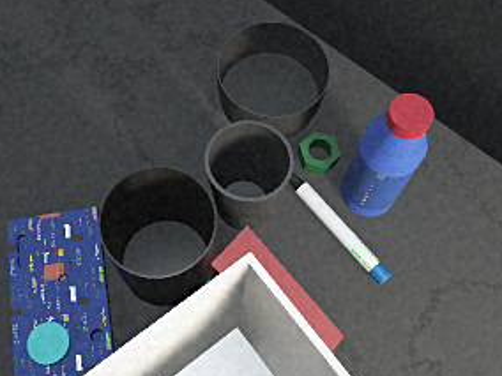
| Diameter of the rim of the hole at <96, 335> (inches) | 0.4 inches |
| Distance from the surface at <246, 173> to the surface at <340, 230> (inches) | 3.6 inches |
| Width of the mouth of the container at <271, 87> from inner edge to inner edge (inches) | 3.8 inches |
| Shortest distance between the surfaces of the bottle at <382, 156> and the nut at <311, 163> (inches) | 0.5 inches |
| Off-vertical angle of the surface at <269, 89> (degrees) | 90° |
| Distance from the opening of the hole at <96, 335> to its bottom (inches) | 0.5 inches |
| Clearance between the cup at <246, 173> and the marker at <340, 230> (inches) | 0.8 inches |
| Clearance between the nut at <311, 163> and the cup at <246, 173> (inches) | 1.5 inches |
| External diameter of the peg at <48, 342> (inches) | 1.2 inches |
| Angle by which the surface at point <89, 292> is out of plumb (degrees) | 90° |
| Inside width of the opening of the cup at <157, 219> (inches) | 3.1 inches |
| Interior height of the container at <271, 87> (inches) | 1.8 inches |
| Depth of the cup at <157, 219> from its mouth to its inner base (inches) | 4.1 inches |
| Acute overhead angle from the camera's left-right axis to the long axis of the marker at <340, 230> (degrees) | 50° |
